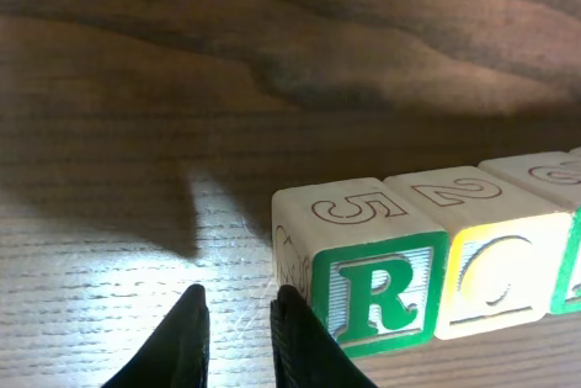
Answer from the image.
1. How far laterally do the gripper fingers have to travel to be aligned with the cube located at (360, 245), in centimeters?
Best guess: 2.6 cm to the right.
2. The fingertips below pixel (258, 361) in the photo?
No.
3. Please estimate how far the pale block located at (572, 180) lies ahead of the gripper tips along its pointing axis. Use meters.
Around 0.017 m forward.
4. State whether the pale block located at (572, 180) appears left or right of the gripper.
right
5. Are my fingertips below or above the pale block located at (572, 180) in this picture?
The fingertips appear below the pale block located at (572, 180) in the picture.
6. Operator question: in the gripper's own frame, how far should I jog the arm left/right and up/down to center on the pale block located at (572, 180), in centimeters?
Shift 8.5 cm to the right and 2.5 cm up.
